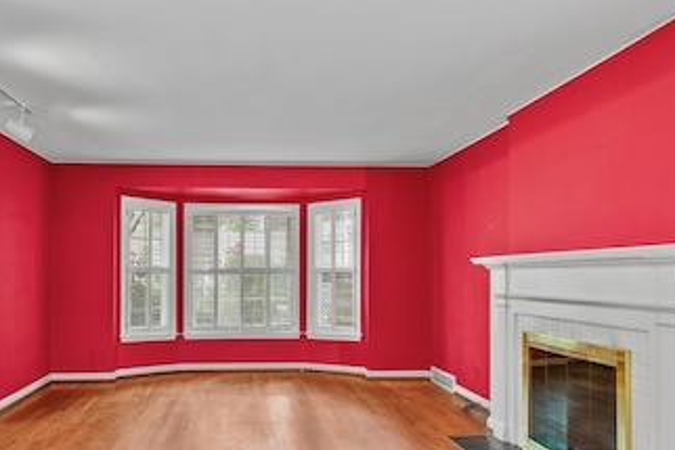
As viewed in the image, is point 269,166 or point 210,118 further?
point 269,166

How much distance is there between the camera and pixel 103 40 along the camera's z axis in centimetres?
351

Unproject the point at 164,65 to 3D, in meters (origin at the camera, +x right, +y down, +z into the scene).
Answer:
(-1.10, -0.98, 3.96)

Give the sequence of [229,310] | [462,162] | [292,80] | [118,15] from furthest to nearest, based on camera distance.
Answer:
[229,310]
[462,162]
[292,80]
[118,15]

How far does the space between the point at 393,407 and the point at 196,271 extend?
11.4 feet

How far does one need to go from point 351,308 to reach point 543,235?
3.61 metres

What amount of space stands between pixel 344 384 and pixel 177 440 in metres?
2.96

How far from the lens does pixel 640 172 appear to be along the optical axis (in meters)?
3.61

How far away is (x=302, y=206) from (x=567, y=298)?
16.0ft

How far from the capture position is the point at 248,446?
168 inches

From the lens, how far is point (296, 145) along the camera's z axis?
6.36 m

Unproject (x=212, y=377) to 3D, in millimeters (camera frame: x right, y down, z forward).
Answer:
(-1539, 1882, 7308)

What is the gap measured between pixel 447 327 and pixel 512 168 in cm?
243

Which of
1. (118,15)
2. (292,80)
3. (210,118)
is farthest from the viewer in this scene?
(210,118)

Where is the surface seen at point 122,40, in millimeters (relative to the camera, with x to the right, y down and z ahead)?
(-1216, -1020, 3527)

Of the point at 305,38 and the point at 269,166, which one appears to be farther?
the point at 269,166

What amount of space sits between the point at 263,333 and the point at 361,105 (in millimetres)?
4005

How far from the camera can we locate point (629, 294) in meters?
3.31

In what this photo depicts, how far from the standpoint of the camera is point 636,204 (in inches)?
143

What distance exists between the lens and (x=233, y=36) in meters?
3.56

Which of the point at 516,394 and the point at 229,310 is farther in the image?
the point at 229,310

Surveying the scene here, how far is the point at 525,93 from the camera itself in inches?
187

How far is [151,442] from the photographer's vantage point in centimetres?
430
